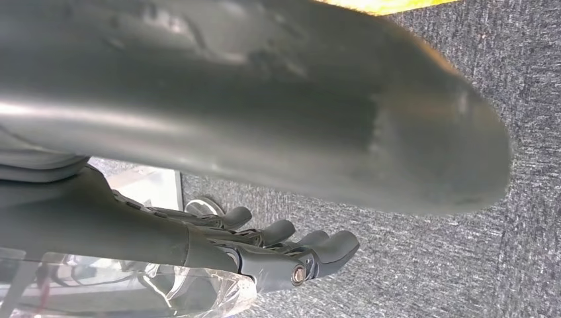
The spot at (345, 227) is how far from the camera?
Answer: 0.747 m
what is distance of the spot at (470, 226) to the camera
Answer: 0.557 m
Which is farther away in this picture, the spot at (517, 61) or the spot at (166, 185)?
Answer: The spot at (166, 185)
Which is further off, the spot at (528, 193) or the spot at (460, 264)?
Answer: The spot at (460, 264)
